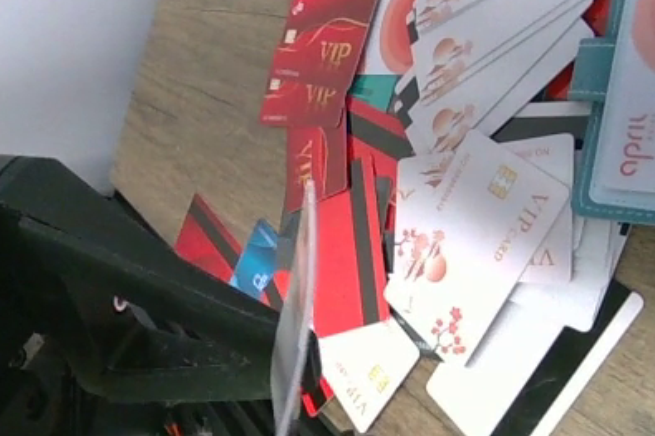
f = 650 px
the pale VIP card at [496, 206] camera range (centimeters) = 25
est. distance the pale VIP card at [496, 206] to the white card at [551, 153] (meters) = 0.03
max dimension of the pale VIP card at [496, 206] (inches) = 3
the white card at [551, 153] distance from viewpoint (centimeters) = 23
